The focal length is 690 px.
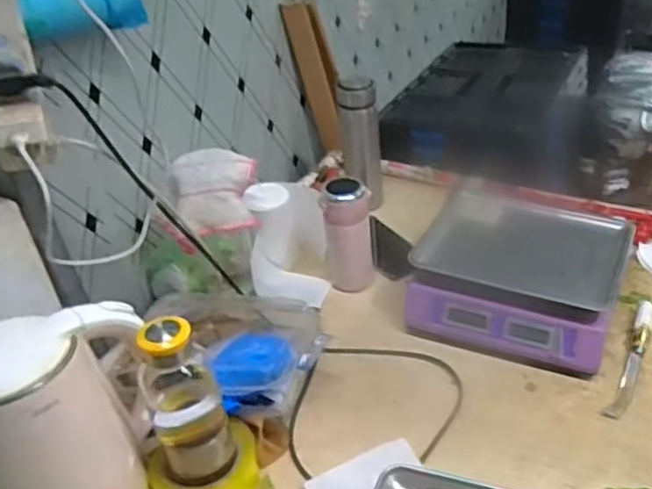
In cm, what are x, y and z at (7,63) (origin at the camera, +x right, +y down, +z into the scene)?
(-29.7, -17.2, 71.3)

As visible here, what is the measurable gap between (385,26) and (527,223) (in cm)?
92.1

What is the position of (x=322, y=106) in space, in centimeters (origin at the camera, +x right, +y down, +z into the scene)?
(-0.2, -26.3, 133.1)

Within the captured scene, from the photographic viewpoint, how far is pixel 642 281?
3.286 ft

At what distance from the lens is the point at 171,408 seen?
29.19 inches

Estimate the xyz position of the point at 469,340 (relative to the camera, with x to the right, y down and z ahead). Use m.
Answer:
(0.191, 0.127, 0.895)

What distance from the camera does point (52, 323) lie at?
67.3cm

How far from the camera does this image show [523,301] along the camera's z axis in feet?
2.84

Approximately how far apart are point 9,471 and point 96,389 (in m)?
0.10

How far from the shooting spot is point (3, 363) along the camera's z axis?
2.106 feet

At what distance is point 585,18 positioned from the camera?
2376 mm

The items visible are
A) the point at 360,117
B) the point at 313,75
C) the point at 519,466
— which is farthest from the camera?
the point at 313,75

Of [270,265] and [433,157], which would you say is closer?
[270,265]

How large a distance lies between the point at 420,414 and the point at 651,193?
5.237 feet

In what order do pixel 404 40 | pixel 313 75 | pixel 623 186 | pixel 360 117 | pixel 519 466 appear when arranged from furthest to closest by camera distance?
pixel 623 186, pixel 404 40, pixel 313 75, pixel 360 117, pixel 519 466

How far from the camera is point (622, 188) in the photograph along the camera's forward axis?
2.09m

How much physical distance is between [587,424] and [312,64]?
0.81 metres

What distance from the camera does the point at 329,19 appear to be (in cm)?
140.5

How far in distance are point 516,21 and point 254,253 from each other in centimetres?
195.2

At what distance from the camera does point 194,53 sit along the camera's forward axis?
1.07m

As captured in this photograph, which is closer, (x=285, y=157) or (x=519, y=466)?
(x=519, y=466)

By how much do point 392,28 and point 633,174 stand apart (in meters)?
0.96

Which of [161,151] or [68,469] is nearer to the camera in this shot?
[68,469]
